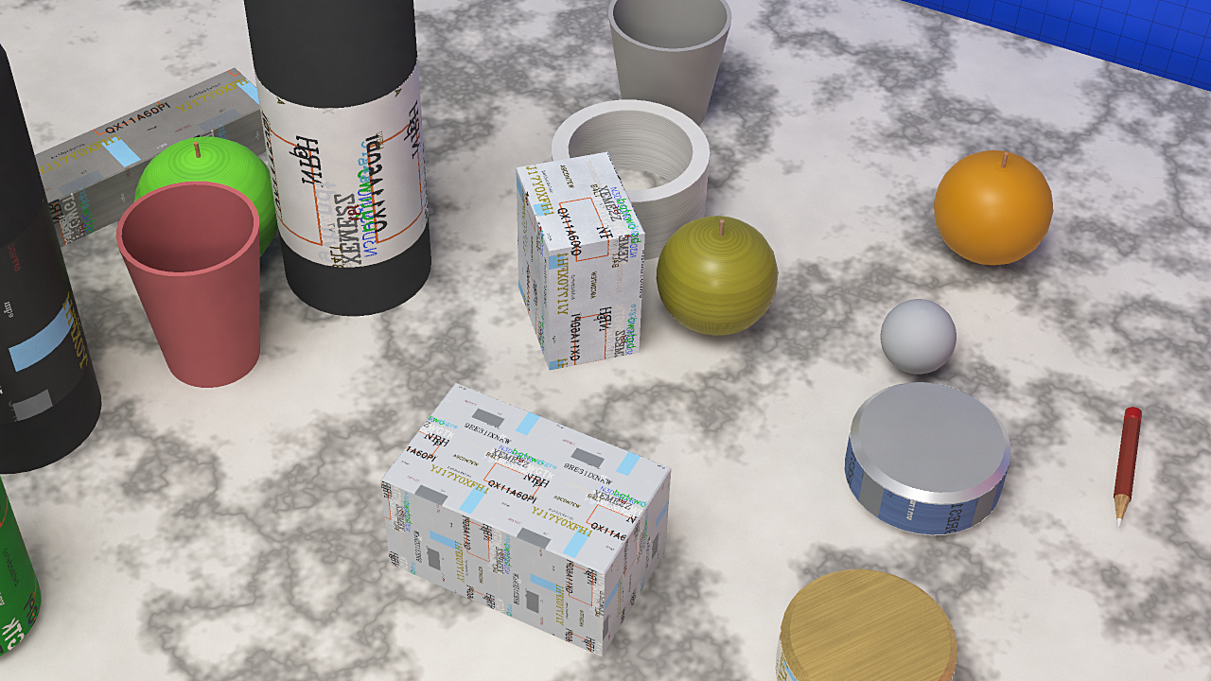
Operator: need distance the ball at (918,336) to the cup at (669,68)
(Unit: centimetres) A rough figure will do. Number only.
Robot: 25
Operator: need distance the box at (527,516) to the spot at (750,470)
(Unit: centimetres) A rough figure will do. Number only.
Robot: 16
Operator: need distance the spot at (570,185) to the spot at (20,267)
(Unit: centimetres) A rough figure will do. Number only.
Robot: 29
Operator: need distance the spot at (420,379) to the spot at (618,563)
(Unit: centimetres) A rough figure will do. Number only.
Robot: 21
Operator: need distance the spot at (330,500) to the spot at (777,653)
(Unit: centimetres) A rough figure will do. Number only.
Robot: 25
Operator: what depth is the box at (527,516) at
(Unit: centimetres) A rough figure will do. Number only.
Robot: 85
